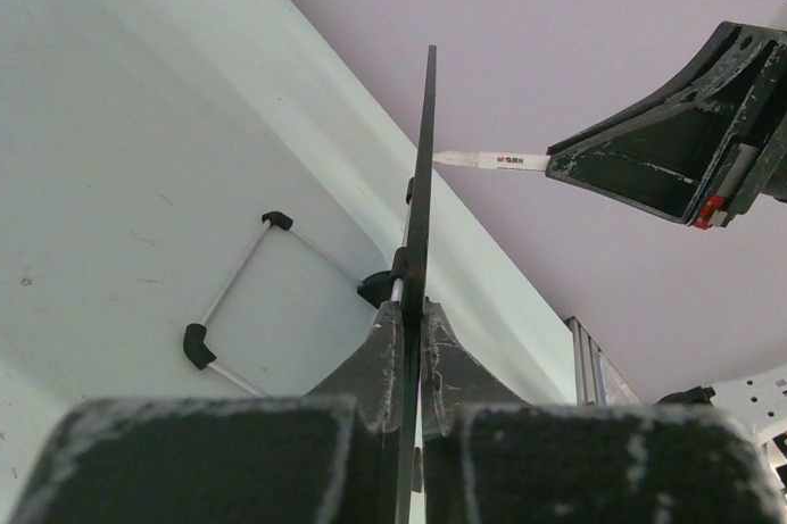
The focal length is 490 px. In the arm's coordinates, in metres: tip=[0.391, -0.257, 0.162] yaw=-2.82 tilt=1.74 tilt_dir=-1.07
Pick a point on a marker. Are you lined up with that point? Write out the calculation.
Marker: at (498, 161)
Spot straight below the gripper: (163, 501)
Error right in the image: about 0.052 m
Error up in the image: about 0.163 m
Image right, in the arm's axes = (cos(yaw), sin(yaw)) = (cos(-2.82), sin(-2.82)) = (-0.949, -0.316)
Image up, in the arm's axes = (-sin(yaw), cos(yaw)) = (0.316, -0.949)
Move = error right * image right + error up * image up = 0.052 * (-0.949, -0.316) + 0.163 * (0.316, -0.949) = (0.002, -0.171) m
New position = tip + move = (0.391, -0.257) + (0.002, -0.171) = (0.393, -0.428) m
Length of the move = sqrt(0.002^2 + (-0.171)^2) = 0.171 m
Lined up (within 0.02 m)? 0.171 >= 0.02, so no
